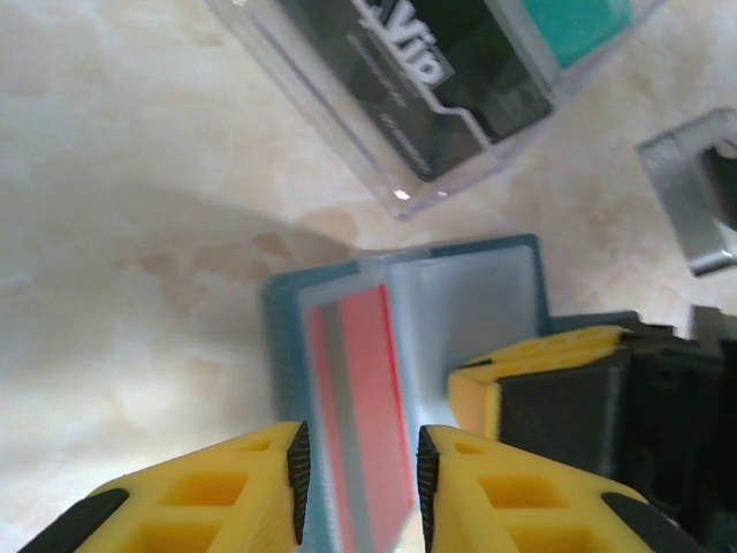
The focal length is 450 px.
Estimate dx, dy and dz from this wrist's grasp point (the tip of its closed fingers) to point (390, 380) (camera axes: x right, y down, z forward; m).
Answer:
(0.010, 0.003, 0.074)

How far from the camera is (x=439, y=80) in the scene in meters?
0.15

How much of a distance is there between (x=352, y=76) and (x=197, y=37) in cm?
5.3

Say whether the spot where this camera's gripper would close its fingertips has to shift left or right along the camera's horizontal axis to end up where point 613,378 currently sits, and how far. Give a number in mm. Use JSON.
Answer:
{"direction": "right", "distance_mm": 68}

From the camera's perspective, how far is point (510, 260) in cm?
20.6

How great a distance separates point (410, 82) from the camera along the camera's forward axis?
0.499 feet

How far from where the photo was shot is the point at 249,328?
6.11 inches

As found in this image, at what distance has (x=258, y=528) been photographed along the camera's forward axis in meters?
0.06

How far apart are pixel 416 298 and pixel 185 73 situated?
11.5 centimetres

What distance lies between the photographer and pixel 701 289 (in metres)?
0.28

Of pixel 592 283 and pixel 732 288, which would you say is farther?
pixel 732 288

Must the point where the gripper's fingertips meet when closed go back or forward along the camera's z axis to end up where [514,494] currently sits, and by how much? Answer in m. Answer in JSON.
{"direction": "back", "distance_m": 0.022}

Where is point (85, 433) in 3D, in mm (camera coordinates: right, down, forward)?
(-82, 46, 134)

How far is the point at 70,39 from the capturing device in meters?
0.13

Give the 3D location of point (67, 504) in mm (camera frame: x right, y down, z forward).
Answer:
(-87, 66, 132)

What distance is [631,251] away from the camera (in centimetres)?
24.8

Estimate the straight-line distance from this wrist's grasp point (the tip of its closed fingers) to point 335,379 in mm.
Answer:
53

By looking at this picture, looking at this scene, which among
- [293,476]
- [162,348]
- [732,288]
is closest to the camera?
[293,476]

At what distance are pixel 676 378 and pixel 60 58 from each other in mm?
194

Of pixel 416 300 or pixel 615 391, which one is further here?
pixel 416 300

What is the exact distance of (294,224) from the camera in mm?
162

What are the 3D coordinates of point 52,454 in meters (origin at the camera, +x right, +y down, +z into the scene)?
(-0.090, 0.051, 0.130)

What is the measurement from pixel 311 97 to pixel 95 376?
118 millimetres

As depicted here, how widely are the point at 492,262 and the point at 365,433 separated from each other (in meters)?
0.10

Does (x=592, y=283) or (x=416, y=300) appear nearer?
(x=416, y=300)

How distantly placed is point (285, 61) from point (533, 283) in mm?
144

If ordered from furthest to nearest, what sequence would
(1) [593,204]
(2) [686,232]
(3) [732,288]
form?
1. (3) [732,288]
2. (1) [593,204]
3. (2) [686,232]
